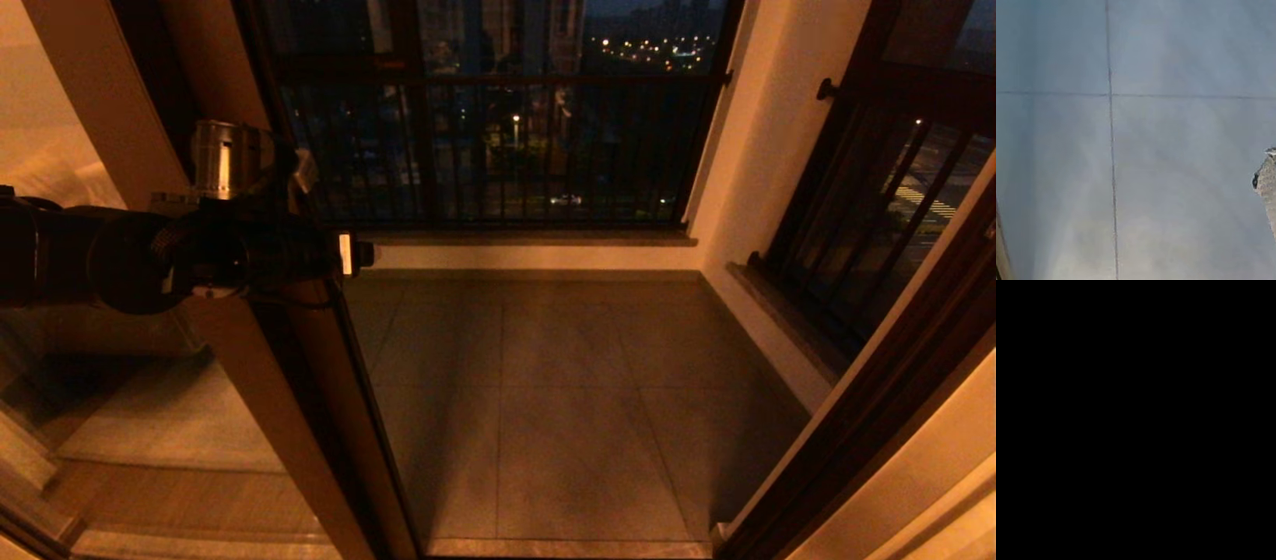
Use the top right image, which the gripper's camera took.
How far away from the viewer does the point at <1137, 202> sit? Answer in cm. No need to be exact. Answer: 125 cm
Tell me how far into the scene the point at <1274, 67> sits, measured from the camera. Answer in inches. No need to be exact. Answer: 59 in
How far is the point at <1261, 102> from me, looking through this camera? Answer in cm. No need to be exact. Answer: 144 cm
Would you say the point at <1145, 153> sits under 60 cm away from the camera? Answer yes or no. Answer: no
